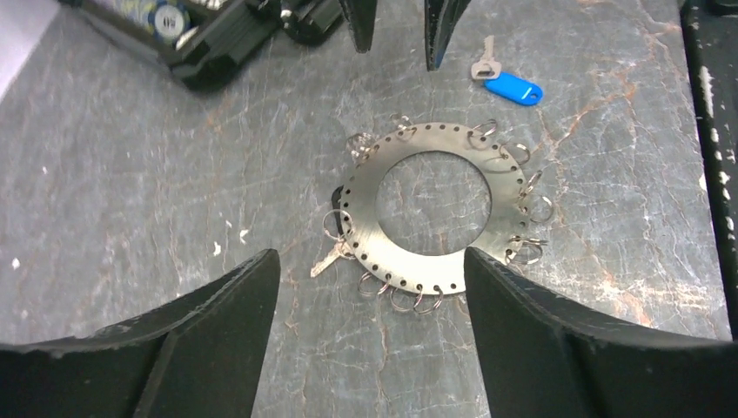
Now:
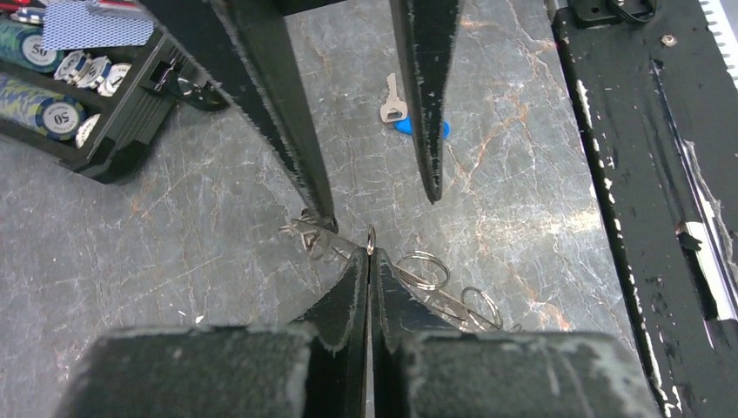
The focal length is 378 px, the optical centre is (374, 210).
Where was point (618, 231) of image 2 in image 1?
[730, 231]
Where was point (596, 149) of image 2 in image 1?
[714, 139]
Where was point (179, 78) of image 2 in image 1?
[283, 8]
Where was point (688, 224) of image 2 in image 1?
out of view
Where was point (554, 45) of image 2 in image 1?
[680, 29]
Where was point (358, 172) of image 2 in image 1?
[435, 122]
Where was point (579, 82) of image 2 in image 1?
[703, 68]
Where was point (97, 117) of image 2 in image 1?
[199, 26]
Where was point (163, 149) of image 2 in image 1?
[249, 74]
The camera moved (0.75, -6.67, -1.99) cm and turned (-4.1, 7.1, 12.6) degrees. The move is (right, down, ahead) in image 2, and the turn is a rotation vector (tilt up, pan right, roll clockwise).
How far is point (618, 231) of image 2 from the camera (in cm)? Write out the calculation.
Match in image 1: (730, 231)
Lens distortion: small
Corrected for the turn = (730, 231) rotated by (4.1, -7.1, -12.6) degrees = (646, 137)
Parallax in y = 137 - 231 = -94 px
Pixels from centre = 137 - 210 = -73 px
Depth = (focal length × move down - pixels from centre × move ahead) / parallax = (378 × (-6.67) - (-73) × (-1.99)) / (-94) = (-2521.26 - 145.27) / (-94) = -2666.53 / (-94) = 28.4 cm
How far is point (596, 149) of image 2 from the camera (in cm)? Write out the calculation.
Match in image 1: (714, 139)
Lens distortion: small
Corrected for the turn = (714, 139) rotated by (4.1, -7.1, -12.6) degrees = (620, 56)
Parallax in y = 56 - 149 = -93 px
Pixels from centre = 56 - 210 = -154 px
Depth = (focal length × move down - pixels from centre × move ahead) / parallax = (378 × (-6.67) - (-154) × (-1.99)) / (-93) = (-2521.26 - 306.46) / (-93) = -2827.72 / (-93) = 30.4 cm
